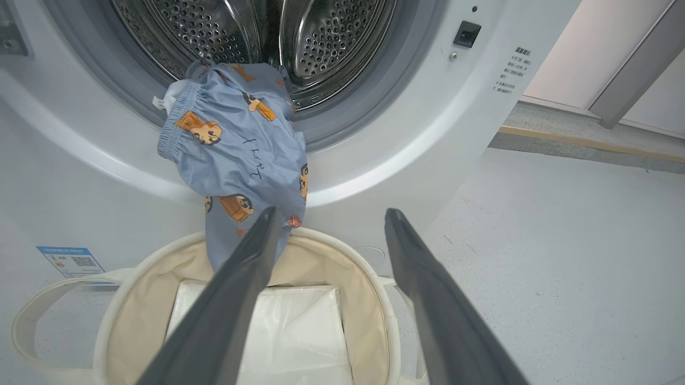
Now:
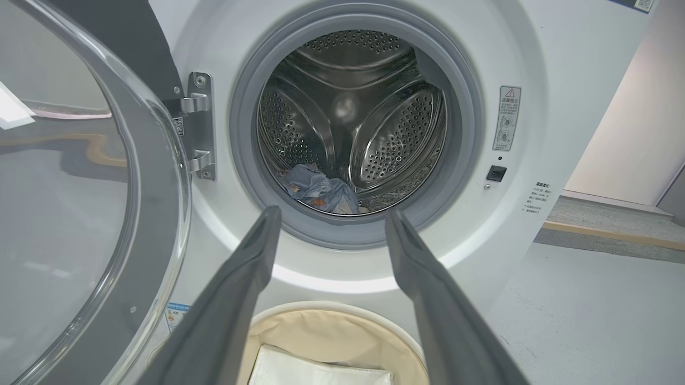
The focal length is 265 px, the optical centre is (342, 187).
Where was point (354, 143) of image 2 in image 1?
[281, 21]
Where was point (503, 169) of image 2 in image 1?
[476, 27]
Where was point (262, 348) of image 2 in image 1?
[182, 284]
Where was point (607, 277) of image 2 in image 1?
[541, 176]
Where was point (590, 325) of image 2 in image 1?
[524, 219]
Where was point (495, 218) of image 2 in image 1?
[458, 102]
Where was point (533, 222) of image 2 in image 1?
[502, 107]
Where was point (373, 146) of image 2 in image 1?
[308, 26]
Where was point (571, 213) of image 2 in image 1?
[515, 116]
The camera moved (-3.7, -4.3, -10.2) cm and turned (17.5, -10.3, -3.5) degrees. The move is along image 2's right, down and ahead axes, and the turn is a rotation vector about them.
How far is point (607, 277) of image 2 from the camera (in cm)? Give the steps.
Match in image 1: (541, 176)
Lens distortion: too large to triangulate
Estimated depth ≈ 98.4 cm
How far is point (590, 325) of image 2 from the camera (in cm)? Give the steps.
Match in image 1: (524, 219)
Lens distortion: too large to triangulate
Estimated depth ≈ 75.6 cm
